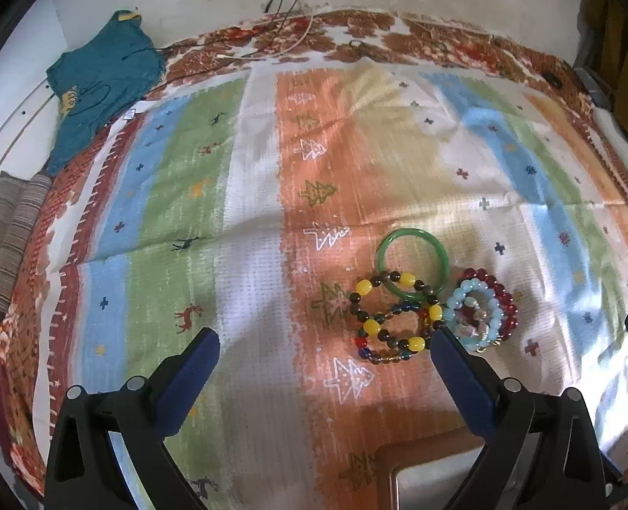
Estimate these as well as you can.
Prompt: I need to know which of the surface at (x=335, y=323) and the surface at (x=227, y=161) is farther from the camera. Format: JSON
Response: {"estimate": "surface at (x=227, y=161)"}

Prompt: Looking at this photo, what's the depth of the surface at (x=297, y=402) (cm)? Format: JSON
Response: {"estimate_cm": 17.8}

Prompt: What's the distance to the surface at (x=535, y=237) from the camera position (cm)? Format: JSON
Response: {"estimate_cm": 23.2}

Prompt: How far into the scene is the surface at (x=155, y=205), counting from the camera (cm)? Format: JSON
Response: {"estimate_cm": 28.6}

